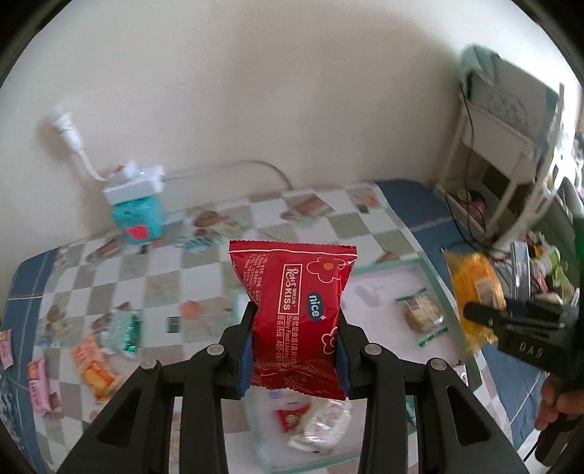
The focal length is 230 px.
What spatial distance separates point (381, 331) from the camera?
0.270m

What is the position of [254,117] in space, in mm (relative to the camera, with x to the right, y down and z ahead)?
(-62, -228, 333)

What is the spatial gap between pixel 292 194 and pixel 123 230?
1.111ft

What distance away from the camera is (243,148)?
1.217 ft

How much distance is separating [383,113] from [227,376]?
1.661 feet

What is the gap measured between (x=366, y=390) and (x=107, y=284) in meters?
0.420

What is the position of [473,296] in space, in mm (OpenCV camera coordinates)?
(176, 45, 160)

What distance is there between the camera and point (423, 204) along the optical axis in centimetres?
46.9

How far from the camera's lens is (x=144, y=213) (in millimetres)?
314

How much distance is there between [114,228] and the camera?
15.02 inches

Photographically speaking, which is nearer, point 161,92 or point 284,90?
point 161,92

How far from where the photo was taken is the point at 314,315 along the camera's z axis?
0.300 feet

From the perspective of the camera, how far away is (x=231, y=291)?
1.009 ft

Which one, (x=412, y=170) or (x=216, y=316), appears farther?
(x=412, y=170)

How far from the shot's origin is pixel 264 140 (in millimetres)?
372

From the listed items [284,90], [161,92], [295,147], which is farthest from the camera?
[295,147]

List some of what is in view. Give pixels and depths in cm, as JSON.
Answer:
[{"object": "green packet", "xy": [123, 330], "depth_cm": 22.5}, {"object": "red snack packet", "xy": [296, 310], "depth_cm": 9.3}, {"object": "white power adapter", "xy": [135, 186], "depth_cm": 28.5}]

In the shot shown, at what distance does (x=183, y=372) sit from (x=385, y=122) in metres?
0.523
